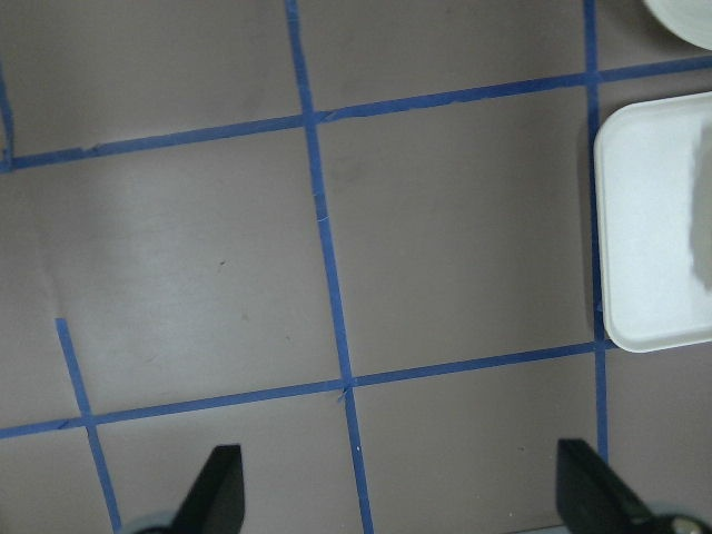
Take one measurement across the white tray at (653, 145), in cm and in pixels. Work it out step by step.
True size: about 22.2 cm
Edges: (653, 101), (653, 349)
Size in the image = 349 - 101 = 248 px
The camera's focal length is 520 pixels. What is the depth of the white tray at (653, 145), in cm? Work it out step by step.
Distance = focal length * true size / size in the image = 520 * 22.2 / 248 = 46.5 cm
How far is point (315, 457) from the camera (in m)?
0.50
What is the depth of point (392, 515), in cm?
51.7
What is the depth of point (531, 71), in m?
0.43
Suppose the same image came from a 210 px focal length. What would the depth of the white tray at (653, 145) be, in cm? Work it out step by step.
Distance = focal length * true size / size in the image = 210 * 22.2 / 248 = 18.8 cm
